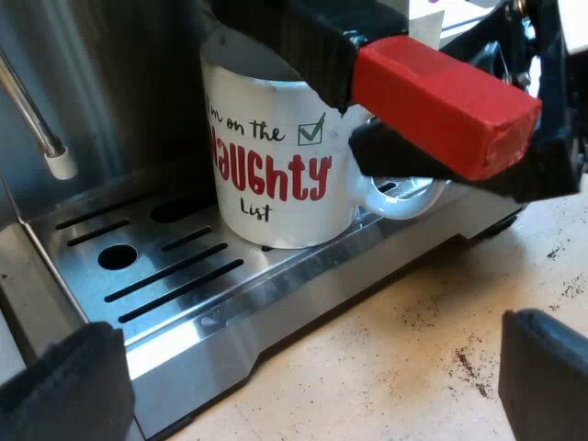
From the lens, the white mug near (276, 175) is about 25.6 cm away.
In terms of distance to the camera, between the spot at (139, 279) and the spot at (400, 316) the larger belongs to the spot at (400, 316).
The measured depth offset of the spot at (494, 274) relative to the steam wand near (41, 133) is 7.6 cm.
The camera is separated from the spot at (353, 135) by 24.4 cm.
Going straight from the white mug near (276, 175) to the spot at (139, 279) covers 8.5 cm.
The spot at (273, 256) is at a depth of 28.8 cm.
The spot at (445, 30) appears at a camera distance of 59.1 cm.
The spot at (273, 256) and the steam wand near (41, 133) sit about 13.1 cm from each other.
